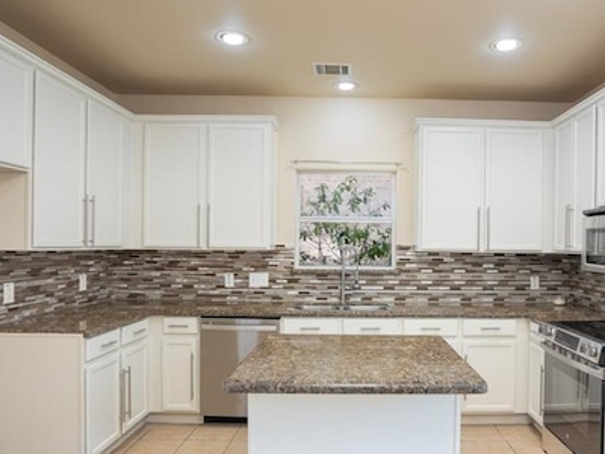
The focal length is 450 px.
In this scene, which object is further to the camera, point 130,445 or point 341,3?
point 130,445

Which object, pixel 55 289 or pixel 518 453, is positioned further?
pixel 55 289

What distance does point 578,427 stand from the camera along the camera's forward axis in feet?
7.80

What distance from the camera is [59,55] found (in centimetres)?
348

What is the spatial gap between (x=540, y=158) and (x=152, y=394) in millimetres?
3638

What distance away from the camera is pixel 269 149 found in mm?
3802

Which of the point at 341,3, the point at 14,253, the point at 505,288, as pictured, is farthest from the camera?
the point at 505,288

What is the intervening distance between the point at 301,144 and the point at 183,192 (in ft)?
3.56

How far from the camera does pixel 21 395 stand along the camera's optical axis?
2799 mm

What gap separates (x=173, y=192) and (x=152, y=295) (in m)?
0.96

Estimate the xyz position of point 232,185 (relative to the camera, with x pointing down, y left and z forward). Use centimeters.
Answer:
(-33, 55, 382)

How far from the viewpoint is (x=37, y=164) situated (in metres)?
2.86

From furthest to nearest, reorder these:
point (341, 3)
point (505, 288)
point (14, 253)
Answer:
point (505, 288)
point (14, 253)
point (341, 3)

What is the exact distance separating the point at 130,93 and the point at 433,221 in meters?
2.86

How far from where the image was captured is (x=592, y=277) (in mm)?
3385

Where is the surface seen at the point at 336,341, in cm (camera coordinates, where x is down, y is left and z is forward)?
(60, -19, 232)

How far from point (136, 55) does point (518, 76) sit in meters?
2.77

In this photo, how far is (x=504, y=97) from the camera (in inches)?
149

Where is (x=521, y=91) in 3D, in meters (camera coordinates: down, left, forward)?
(-1.15, -1.85, 3.60)

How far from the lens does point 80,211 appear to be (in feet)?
10.7

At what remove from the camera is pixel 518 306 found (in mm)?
3607

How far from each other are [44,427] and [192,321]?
111cm

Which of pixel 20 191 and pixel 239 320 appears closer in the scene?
pixel 20 191
